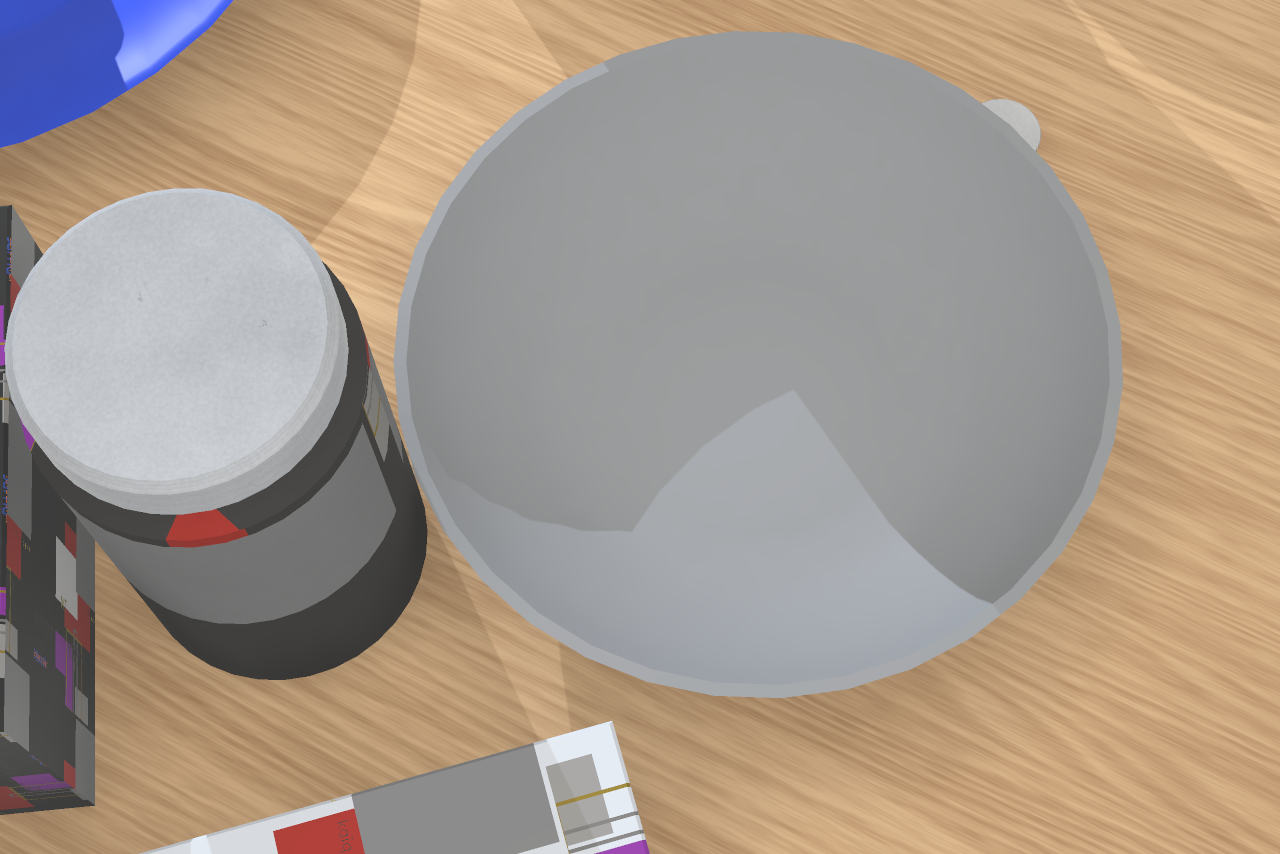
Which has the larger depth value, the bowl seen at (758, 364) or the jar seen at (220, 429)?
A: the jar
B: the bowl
B
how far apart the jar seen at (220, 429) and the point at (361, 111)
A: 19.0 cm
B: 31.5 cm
A
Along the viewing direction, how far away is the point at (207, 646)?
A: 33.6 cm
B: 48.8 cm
B
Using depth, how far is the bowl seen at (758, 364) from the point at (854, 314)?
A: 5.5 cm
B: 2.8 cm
B
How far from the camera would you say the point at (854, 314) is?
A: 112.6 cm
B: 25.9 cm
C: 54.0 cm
C
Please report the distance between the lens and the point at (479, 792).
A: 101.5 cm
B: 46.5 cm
B
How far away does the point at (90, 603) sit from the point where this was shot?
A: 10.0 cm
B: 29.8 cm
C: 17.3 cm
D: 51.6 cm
D
